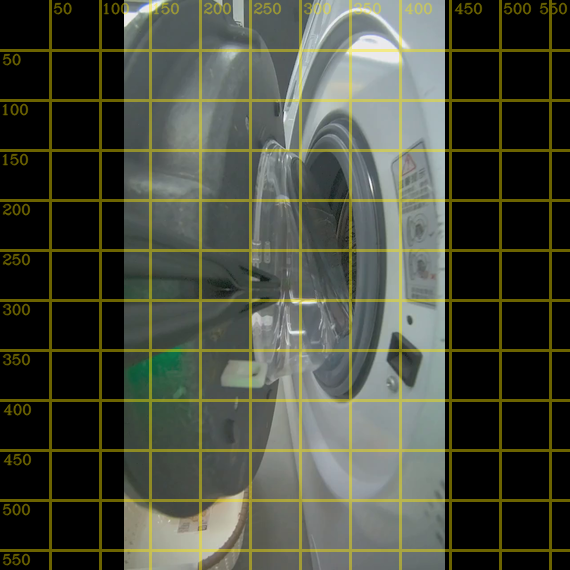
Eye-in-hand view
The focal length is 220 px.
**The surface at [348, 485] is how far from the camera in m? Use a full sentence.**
Along the camera's viewing axis, the surface at [348, 485] is 0.17m out.

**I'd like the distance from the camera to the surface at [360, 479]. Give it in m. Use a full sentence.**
The depth of the surface at [360, 479] is 0.15m.

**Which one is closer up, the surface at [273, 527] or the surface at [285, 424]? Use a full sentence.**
In the depth comparison of the surface at [273, 527] and the surface at [285, 424], the closer one is the surface at [273, 527].

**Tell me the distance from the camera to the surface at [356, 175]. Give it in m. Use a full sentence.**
The picture puts the surface at [356, 175] at a depth of 0.15m.

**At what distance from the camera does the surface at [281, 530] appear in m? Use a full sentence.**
The camera sees the surface at [281, 530] at a depth of 0.37m.

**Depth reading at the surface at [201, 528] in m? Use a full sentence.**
The camera is separated from the surface at [201, 528] by 0.37m.

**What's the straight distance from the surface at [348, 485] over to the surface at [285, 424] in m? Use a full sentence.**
Measured point to point, the surface at [348, 485] and the surface at [285, 424] are 0.45m apart.

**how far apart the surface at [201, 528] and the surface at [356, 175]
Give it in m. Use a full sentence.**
A straight line from the surface at [201, 528] to the surface at [356, 175] would be 0.60m long.

